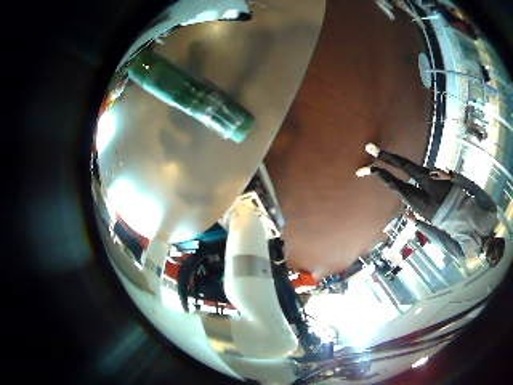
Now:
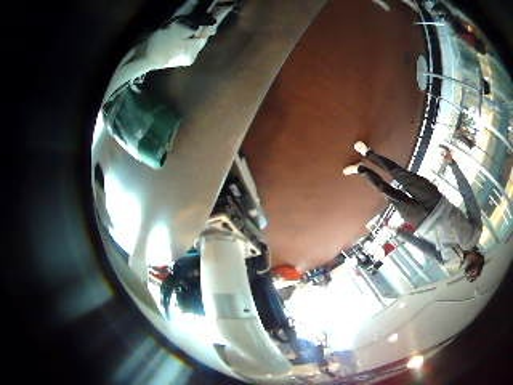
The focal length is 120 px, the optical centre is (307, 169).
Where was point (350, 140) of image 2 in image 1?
[361, 142]
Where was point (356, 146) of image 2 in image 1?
[367, 148]
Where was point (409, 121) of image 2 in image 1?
[419, 119]
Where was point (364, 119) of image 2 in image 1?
[373, 121]
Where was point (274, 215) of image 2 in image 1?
[291, 219]
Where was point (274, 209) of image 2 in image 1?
[291, 212]
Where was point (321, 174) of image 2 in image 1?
[335, 176]
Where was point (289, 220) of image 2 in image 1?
[305, 223]
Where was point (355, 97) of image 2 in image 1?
[361, 101]
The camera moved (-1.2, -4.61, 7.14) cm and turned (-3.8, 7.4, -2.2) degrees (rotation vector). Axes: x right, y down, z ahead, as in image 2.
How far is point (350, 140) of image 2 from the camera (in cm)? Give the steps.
In image 1: (361, 142)
Lens distortion: small
Corrected for the turn = (361, 142) rotated by (3.8, -7.4, 2.2) degrees = (345, 137)
Shift in x = 345 − 350 = -5 px, too small to triangulate
Depth by eye ≈ 114.6 cm
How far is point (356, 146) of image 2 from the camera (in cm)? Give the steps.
In image 1: (367, 148)
Lens distortion: small
Corrected for the turn = (367, 148) rotated by (3.8, -7.4, 2.2) degrees = (350, 143)
Shift in x = 350 − 356 = -6 px, too small to triangulate
Depth by eye ≈ 121.5 cm
